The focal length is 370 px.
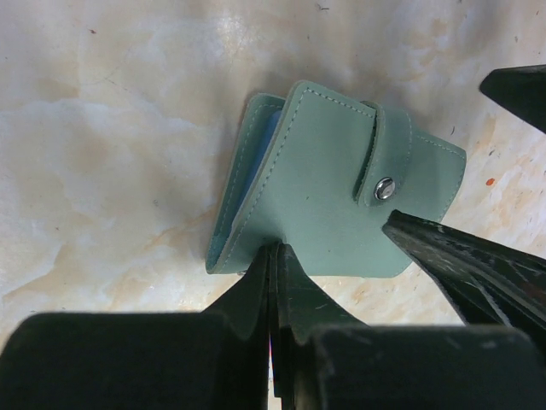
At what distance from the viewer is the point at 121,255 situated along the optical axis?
0.444 ft

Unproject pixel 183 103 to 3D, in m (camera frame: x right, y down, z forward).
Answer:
(-0.029, -0.033, 0.120)

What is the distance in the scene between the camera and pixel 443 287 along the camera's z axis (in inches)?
5.53

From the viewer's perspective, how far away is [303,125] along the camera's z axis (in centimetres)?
12.4

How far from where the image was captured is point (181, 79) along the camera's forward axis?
11.6 centimetres

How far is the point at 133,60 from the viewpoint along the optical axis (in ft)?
0.354

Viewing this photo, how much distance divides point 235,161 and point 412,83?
3.38 inches

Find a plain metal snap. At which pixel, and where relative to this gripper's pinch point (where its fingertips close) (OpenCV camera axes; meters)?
(384, 189), offset (0.043, -0.026, -0.001)

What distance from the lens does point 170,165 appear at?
0.420ft

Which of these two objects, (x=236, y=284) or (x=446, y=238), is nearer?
(x=236, y=284)

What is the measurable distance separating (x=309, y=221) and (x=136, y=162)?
67 mm

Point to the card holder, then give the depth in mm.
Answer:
(318, 196), 141 mm

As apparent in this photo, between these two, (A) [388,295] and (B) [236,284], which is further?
(A) [388,295]

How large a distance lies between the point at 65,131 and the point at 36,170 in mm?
15

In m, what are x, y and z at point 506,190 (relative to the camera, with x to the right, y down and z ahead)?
(0.152, -0.010, 0.236)

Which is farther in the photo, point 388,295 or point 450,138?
point 388,295

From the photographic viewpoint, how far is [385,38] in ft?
0.469

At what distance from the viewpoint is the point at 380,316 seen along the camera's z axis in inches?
9.38

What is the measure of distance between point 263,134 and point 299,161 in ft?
0.057
